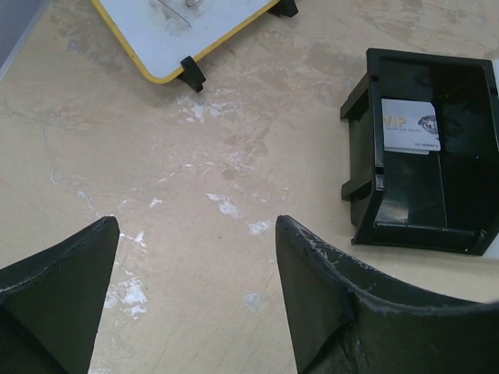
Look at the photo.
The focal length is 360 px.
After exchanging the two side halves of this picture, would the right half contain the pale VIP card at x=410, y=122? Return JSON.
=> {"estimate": "no"}
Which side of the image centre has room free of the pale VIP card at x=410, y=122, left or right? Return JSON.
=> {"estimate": "left"}
